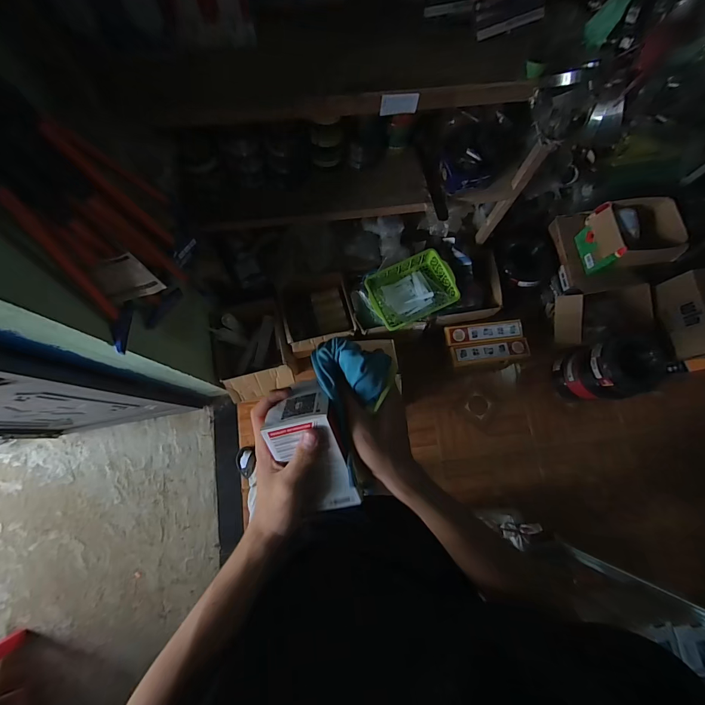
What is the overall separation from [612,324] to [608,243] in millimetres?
283

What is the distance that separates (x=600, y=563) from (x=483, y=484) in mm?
418

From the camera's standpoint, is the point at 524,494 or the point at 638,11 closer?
the point at 638,11

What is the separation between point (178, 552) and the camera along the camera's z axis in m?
1.34

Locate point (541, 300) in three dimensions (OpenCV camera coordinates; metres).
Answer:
(0.819, -0.224, 1.525)

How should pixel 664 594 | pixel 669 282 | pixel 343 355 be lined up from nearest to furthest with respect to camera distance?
pixel 343 355 → pixel 664 594 → pixel 669 282

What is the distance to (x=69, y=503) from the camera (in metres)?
1.36

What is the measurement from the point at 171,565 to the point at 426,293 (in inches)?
54.74

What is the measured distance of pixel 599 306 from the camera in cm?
127.3

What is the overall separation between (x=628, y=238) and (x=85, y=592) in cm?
233.0

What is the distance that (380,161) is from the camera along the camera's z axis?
3.358ft

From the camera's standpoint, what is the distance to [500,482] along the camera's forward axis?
55.16 inches

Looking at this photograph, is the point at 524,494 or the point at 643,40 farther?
the point at 524,494

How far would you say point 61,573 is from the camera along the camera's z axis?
129.8cm

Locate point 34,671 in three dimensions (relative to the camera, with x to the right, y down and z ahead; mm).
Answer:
(-1114, 1116, 1233)

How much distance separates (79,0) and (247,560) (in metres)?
0.87

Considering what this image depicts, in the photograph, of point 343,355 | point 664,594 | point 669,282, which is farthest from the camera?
point 669,282

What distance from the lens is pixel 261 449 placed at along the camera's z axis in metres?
0.36

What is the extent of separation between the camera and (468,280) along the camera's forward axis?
4.393 ft

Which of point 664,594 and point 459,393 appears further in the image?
point 459,393

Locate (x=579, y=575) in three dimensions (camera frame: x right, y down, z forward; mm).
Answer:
(764, 750, 1185)

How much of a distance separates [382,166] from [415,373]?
0.75m

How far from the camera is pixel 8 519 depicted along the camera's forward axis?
132.7cm
